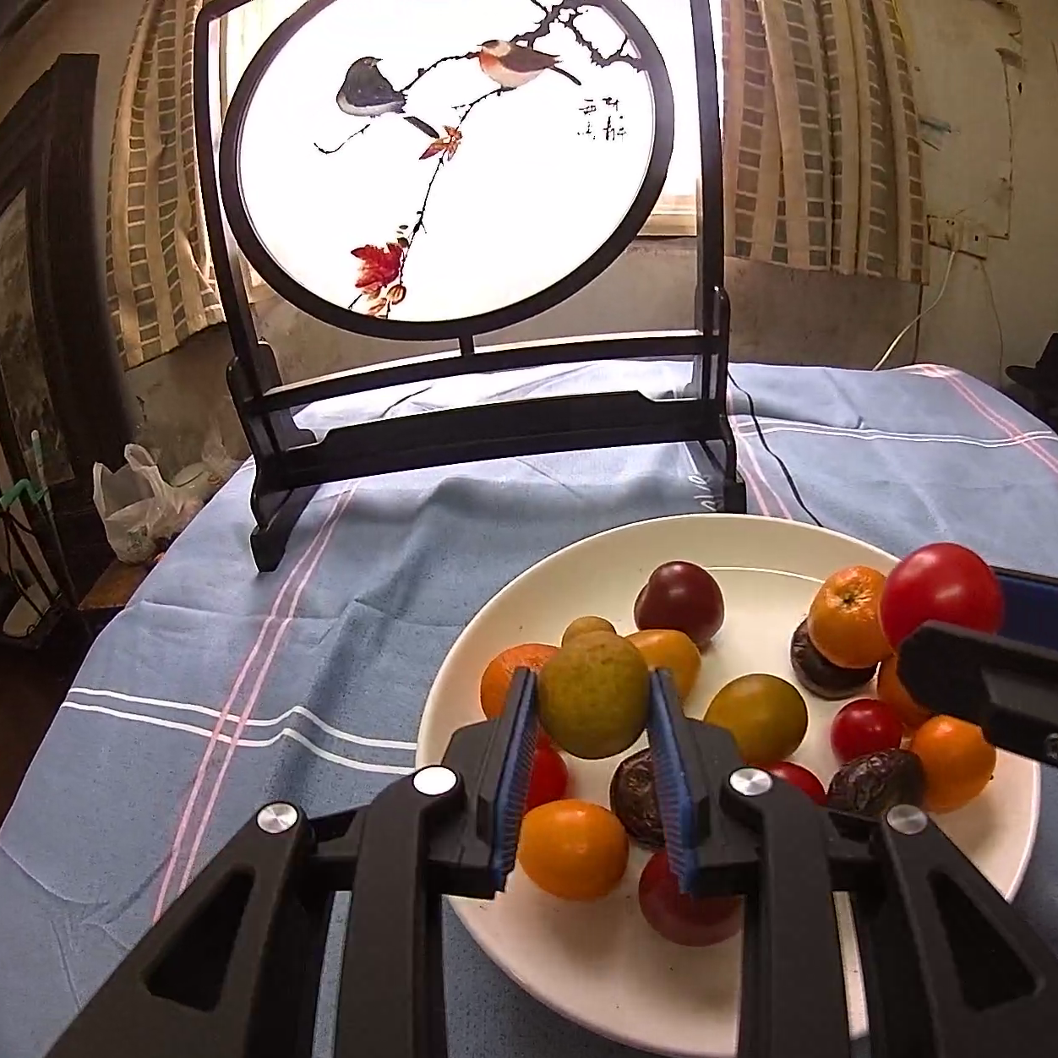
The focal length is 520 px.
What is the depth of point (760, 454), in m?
0.408
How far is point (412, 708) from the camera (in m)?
0.232
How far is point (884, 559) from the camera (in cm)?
24.3
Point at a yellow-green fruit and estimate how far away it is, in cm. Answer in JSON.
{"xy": [594, 694], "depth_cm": 10.7}
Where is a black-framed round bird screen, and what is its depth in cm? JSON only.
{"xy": [463, 170], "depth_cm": 25.3}
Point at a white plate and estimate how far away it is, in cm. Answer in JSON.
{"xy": [505, 939], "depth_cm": 12.4}
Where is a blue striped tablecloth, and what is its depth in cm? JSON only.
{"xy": [218, 643], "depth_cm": 26.0}
